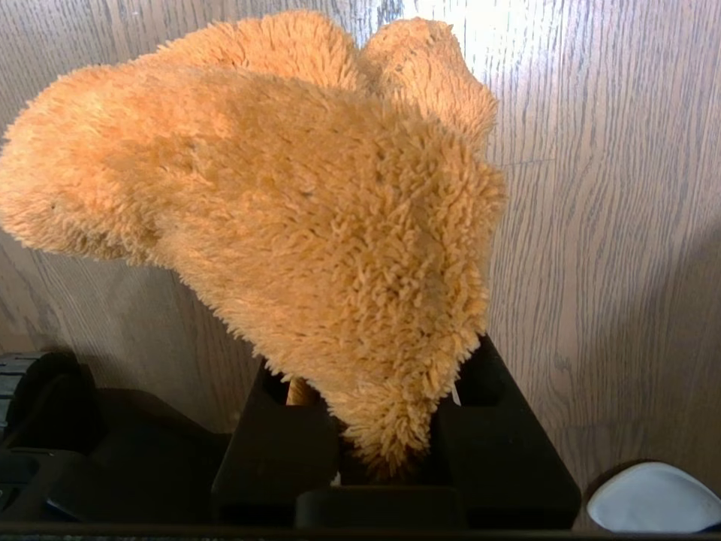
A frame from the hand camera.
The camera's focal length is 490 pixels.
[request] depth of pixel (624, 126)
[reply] 41.9 cm
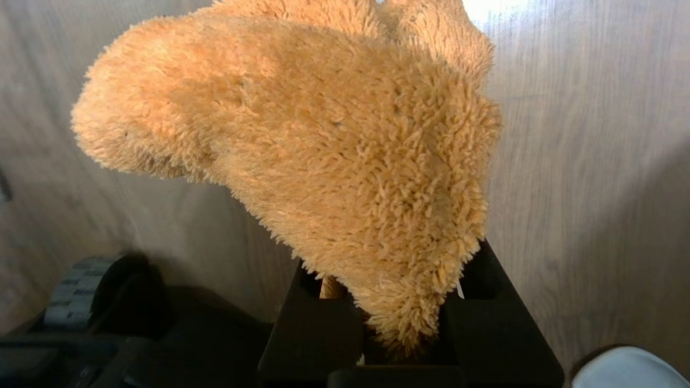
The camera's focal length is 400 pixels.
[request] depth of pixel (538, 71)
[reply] 40.6 cm
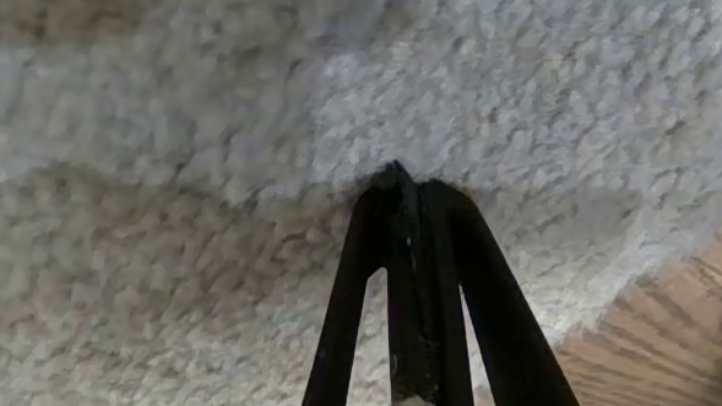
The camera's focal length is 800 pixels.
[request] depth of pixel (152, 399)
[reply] 15.8 cm
